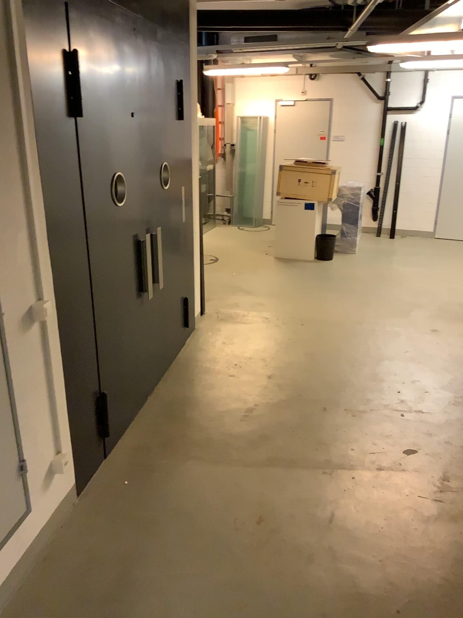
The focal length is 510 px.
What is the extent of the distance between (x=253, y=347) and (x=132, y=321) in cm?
151

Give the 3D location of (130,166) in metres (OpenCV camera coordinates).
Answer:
(-0.63, -0.85, 3.22)

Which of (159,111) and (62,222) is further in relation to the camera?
(159,111)

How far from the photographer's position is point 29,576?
2260mm

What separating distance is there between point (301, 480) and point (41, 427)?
1.45m

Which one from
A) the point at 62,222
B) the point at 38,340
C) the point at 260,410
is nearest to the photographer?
the point at 38,340

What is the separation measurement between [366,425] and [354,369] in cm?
86

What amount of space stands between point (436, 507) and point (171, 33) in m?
3.59

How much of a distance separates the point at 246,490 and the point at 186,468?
15.5 inches

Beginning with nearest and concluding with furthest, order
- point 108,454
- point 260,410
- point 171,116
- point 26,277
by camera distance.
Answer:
point 26,277 < point 108,454 < point 260,410 < point 171,116

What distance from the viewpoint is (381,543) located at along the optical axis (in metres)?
2.47

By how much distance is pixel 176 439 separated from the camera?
328 centimetres

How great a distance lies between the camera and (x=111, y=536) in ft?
8.19

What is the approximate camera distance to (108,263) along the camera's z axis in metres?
2.98

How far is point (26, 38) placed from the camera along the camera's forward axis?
6.67ft

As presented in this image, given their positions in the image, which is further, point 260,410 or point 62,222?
point 260,410

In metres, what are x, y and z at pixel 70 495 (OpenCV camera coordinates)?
(-0.83, 1.00, 2.67)

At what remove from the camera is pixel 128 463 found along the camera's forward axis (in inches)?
119

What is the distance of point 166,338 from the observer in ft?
14.0

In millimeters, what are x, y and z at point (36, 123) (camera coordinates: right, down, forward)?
(-809, -745, 2143)

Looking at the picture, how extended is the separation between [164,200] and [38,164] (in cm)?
181

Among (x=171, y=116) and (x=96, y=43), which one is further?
(x=171, y=116)

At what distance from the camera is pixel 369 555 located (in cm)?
240
